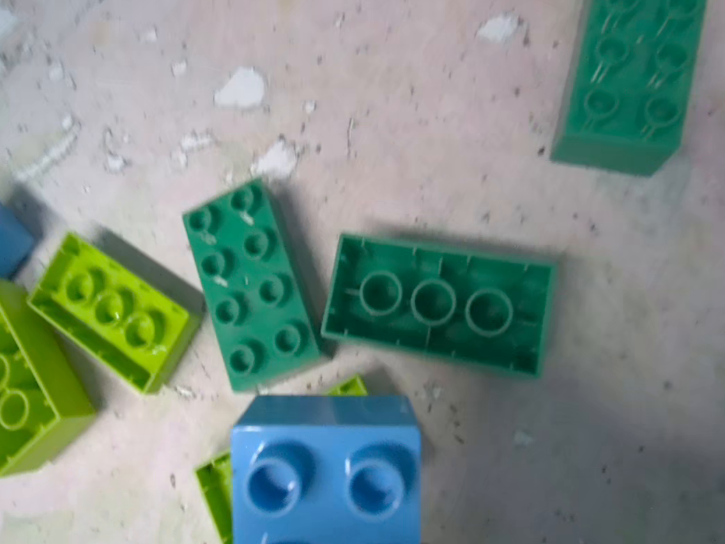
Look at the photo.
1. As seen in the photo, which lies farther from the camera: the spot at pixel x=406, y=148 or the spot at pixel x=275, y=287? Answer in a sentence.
I'd go with the spot at pixel x=406, y=148.
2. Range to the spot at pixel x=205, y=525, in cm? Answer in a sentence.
Its depth is about 15.9 cm.
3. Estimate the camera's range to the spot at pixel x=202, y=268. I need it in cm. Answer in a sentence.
The spot at pixel x=202, y=268 sits about 15.5 cm away.
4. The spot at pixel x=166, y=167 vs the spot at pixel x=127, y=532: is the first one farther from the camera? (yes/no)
Yes
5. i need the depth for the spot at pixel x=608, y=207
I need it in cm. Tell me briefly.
16.5 cm.
